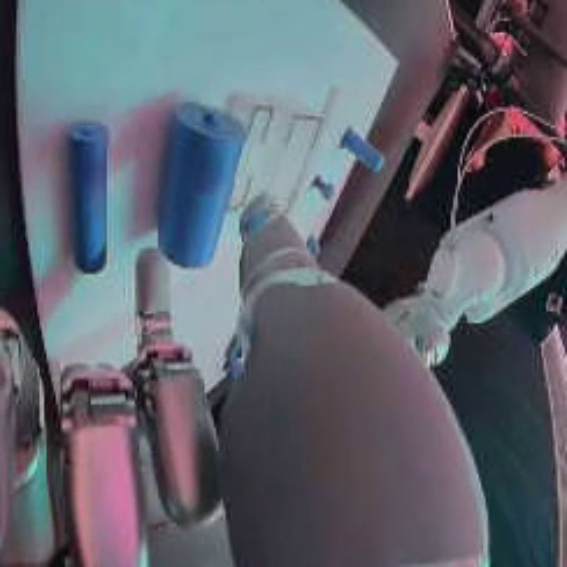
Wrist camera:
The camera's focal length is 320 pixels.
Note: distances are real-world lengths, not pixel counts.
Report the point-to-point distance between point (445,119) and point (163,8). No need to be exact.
Approximately 189cm
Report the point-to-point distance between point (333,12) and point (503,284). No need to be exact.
Approximately 35cm
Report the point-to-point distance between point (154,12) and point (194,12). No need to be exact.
Approximately 2cm
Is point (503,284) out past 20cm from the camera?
Yep
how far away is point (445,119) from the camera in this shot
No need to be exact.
Approximately 160cm
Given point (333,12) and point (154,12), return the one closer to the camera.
Point (154,12)
